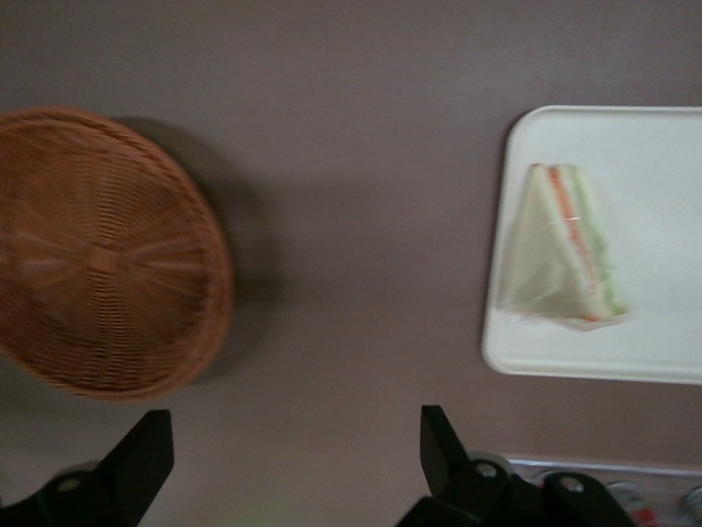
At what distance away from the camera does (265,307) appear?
0.460 meters

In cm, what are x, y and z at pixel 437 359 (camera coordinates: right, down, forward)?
(9.0, 9.8, 46.2)

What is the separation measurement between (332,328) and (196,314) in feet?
0.474

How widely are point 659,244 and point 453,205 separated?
7.81 inches

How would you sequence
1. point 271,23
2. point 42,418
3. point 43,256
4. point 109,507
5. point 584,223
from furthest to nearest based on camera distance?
point 42,418
point 43,256
point 584,223
point 271,23
point 109,507

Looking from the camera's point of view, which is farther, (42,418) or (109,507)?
(42,418)

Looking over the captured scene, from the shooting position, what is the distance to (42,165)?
0.411 metres

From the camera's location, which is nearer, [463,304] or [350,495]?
[463,304]

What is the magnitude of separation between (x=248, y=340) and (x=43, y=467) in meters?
0.358

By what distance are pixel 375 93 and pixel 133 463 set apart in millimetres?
350

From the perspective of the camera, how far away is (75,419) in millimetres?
533

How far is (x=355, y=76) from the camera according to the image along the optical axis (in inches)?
14.98

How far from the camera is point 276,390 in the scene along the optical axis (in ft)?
1.615

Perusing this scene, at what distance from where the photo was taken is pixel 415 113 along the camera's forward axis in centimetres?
38.6

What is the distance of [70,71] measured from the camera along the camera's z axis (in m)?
0.400

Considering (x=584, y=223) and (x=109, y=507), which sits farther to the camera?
(x=584, y=223)

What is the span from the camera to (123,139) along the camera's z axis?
363 millimetres

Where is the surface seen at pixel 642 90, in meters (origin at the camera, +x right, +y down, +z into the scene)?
(0.248, -0.154, 0.364)

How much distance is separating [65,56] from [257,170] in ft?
0.672

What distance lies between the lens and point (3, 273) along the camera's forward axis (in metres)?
0.446

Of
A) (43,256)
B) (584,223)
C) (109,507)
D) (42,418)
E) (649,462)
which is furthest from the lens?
(42,418)

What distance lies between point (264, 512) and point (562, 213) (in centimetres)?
50.9

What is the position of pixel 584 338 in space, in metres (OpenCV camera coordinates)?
(0.237, 0.072, 0.437)
